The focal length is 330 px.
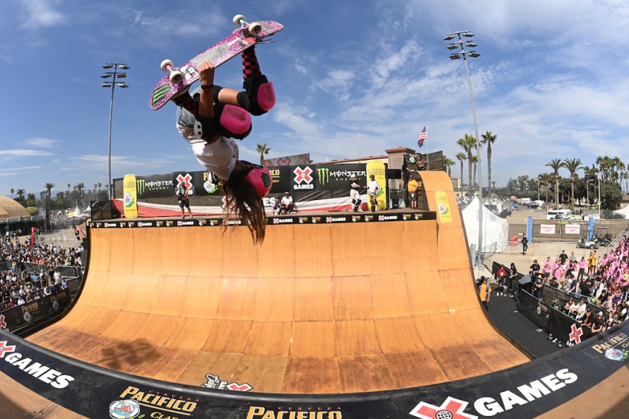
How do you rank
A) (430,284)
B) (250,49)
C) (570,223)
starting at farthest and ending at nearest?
(570,223) → (430,284) → (250,49)

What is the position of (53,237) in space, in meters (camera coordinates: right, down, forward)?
(-37.57, 4.07, 46.02)

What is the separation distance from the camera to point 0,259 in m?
23.9

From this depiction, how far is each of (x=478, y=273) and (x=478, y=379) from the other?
17.9 m

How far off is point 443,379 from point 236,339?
18.5 feet

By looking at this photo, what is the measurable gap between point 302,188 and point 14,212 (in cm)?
8325

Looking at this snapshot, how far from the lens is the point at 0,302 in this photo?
14533mm

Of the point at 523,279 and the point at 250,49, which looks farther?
the point at 523,279

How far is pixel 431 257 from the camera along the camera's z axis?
11826mm

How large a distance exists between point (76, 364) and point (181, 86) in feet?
16.5

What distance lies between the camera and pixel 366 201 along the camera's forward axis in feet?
56.9

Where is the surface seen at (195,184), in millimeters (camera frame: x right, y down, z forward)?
(-7011, -1447, 19376)

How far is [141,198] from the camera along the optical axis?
2022cm

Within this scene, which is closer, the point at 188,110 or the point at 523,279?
the point at 188,110

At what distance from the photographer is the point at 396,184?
71.0 feet

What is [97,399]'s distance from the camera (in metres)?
4.43

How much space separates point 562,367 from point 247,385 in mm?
6154

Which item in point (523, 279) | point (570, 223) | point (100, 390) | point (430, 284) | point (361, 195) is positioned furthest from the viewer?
point (570, 223)

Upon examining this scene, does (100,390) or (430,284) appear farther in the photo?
(430,284)

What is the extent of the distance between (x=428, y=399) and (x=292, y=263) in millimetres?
7464

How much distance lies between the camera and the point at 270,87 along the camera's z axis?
3.53 m

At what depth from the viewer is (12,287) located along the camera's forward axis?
16.1 metres

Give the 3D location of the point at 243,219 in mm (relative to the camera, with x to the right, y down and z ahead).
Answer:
(-906, 127, 4175)
